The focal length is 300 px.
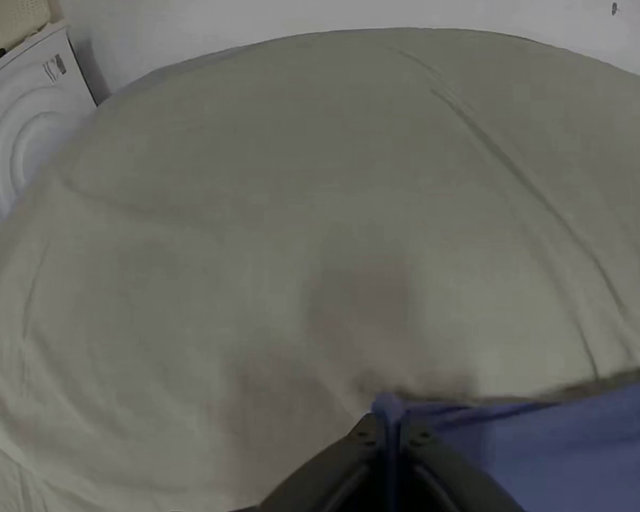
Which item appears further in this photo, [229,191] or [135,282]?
[229,191]

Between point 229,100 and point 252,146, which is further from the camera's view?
point 229,100

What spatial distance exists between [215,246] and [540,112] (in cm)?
32.6

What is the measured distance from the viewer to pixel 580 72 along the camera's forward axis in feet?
1.220

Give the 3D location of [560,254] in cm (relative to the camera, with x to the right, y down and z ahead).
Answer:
(13.1, -0.4, 13.2)

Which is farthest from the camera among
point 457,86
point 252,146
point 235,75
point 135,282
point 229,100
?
point 235,75

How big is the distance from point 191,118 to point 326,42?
1.213 ft

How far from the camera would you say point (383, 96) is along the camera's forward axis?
28.4 centimetres

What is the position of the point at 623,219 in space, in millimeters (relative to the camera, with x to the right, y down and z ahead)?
(206, -34, 138)

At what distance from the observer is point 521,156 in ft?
0.625

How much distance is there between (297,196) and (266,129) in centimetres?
11.5

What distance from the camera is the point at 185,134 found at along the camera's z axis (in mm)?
312

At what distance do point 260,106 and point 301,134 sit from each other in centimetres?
10.2

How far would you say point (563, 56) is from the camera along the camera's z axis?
0.461 metres

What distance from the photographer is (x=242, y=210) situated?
0.196m

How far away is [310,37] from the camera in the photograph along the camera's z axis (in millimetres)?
634

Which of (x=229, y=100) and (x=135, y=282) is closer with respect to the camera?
(x=135, y=282)

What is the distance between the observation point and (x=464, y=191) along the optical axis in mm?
173

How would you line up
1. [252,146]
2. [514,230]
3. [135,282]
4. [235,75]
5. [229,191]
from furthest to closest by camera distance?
[235,75] → [252,146] → [229,191] → [135,282] → [514,230]

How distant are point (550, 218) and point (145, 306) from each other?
250mm

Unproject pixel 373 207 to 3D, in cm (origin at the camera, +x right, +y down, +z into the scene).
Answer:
(3.0, -2.9, 17.6)

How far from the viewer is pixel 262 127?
10.82 inches

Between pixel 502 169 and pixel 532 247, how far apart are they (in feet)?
0.239
